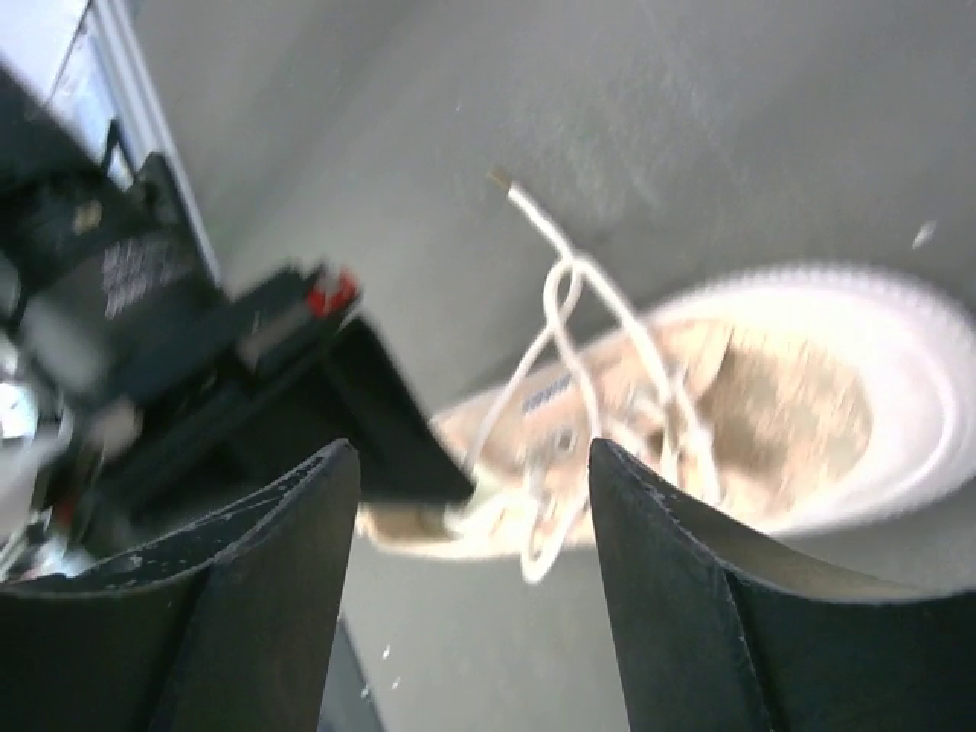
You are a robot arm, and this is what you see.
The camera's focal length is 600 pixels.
**Question:** What's the lateral misalignment of the blurred shoe seen at (793, 389) relative to the jaws? Use metres. A rough figure will do. Number only. Count left as positive.
**Answer:** -0.11

**Question:** Along the approach vector, what's the offset from the TCP to the blurred shoe seen at (793, 389)? Use metres. A rough figure will do. Number only.
**Answer:** 0.05

